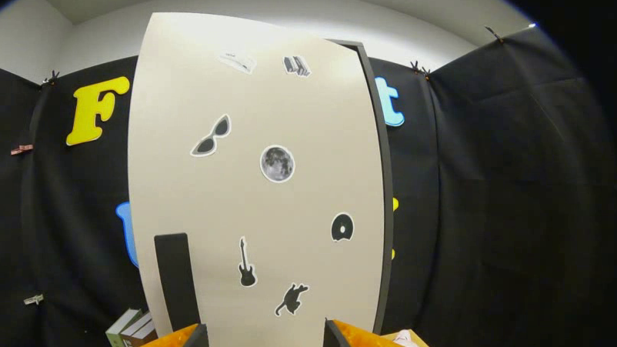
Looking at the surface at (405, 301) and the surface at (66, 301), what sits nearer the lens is the surface at (66, 301).
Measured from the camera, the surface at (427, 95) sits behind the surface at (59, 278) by 69.0 centimetres.
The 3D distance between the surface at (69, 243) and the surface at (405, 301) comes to 160.9 centimetres.
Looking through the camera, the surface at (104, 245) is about 65.9 centimetres away.
